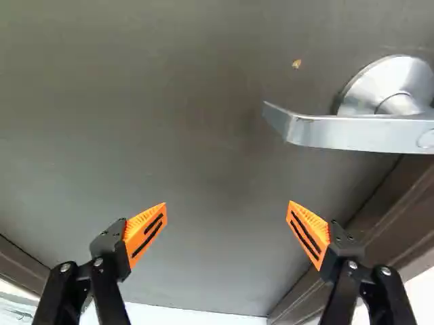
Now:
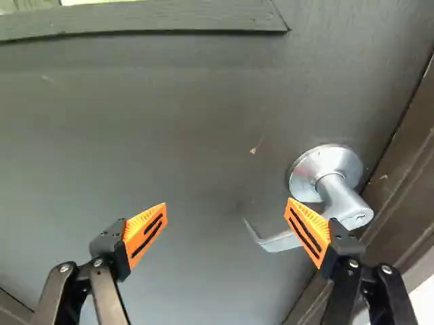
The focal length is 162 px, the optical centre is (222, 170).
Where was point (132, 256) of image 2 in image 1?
on the gripper
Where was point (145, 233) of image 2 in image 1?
on the gripper
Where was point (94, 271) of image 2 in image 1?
on the gripper
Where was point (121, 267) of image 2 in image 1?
on the gripper
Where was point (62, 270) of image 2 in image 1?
on the gripper
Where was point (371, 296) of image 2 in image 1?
on the gripper
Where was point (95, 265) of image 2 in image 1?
on the gripper
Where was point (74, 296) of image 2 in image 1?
on the gripper
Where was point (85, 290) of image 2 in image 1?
on the gripper
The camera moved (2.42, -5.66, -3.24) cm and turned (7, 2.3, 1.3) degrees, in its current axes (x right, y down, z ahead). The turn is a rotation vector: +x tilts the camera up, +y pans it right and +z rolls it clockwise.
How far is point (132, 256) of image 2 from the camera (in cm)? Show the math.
Match in image 1: it moves with the camera, so can't triangulate
Estimated depth ≈ 12.5 cm
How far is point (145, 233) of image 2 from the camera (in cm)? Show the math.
Match in image 1: it moves with the camera, so can't triangulate
Estimated depth ≈ 14.6 cm
